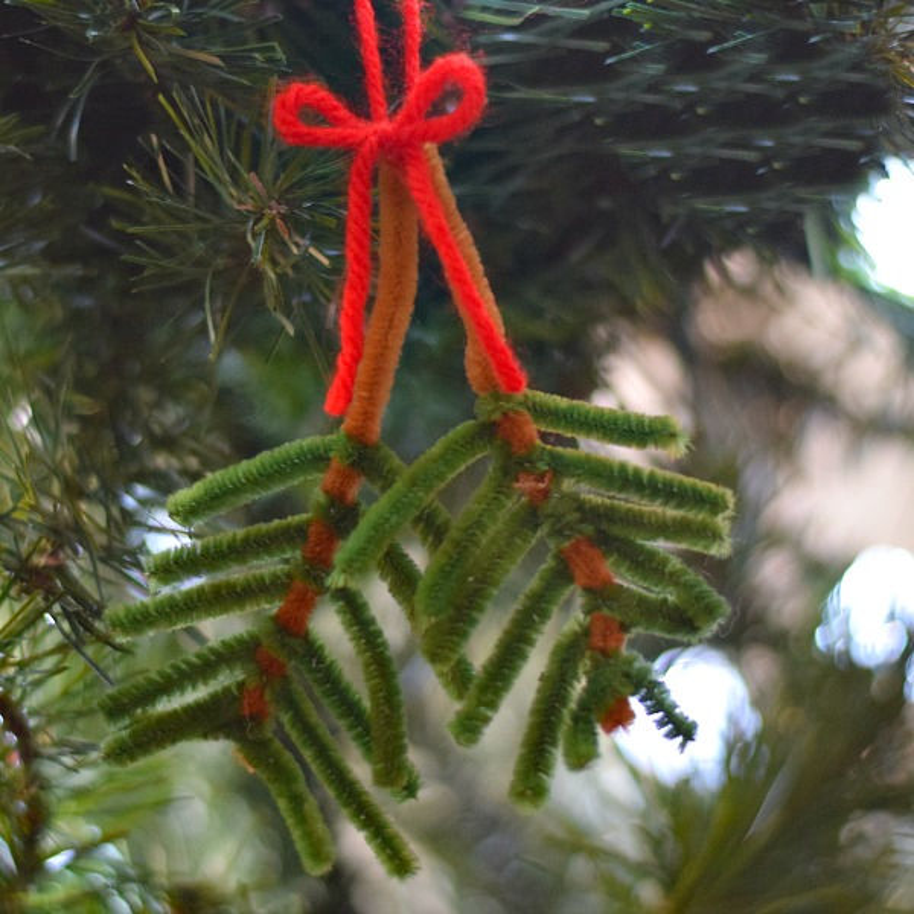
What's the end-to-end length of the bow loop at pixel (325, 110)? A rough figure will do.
2cm

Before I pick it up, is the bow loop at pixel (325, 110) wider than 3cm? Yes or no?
no

